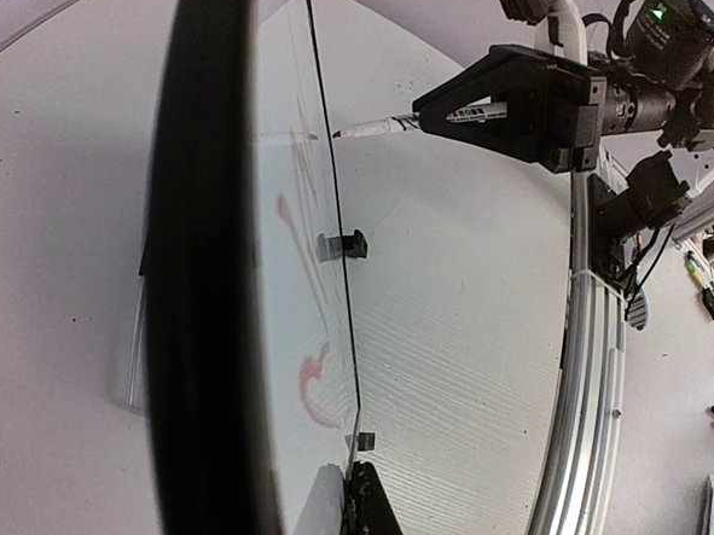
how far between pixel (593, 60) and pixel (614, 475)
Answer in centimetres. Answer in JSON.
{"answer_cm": 41.8}

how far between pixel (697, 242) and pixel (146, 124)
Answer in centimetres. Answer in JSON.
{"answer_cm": 105.7}

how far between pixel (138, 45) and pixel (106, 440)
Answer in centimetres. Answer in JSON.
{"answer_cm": 38.8}

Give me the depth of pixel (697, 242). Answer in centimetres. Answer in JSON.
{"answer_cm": 72.4}

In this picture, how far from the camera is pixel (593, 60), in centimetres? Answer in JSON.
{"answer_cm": 22.2}

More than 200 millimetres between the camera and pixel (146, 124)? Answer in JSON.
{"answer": true}

